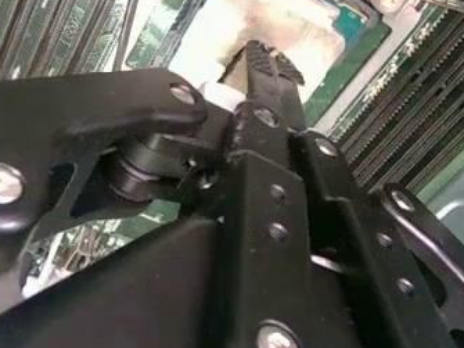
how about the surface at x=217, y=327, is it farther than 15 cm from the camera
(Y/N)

N

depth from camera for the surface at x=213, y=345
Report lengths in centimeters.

That's 6.5 cm.

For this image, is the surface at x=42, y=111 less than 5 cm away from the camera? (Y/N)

N

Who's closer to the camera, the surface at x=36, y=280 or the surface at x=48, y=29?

The surface at x=48, y=29 is the nearer one.

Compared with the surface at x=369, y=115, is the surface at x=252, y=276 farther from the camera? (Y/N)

N

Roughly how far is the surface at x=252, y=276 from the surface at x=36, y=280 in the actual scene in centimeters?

About 18.9 cm apart.

